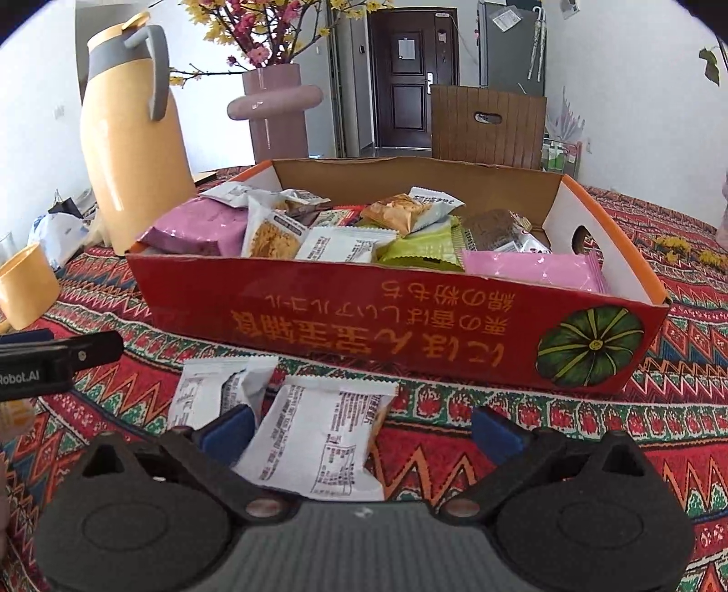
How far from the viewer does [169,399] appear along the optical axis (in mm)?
180

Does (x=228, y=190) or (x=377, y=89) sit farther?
(x=377, y=89)

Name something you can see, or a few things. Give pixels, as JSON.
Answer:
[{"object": "white printed snack packet", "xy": [319, 446]}]

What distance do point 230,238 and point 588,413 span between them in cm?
24.1

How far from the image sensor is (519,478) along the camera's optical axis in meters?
0.064

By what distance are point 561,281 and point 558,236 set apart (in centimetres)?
14.5

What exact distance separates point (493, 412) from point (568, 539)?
0.265ft

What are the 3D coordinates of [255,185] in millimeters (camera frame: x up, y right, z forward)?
(151, -115, 321)

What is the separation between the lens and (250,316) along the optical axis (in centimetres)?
18.7

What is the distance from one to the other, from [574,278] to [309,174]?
296 millimetres

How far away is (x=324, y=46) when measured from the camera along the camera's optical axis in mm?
2450

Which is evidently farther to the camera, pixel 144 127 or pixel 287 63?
pixel 287 63

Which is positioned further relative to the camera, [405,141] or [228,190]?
[405,141]

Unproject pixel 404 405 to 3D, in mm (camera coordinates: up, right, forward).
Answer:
(-40, 21, 173)

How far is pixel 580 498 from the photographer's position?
0.051 metres

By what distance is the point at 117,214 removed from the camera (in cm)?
31.7

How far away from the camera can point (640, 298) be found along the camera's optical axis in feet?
0.451

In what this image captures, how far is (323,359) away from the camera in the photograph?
0.200 m
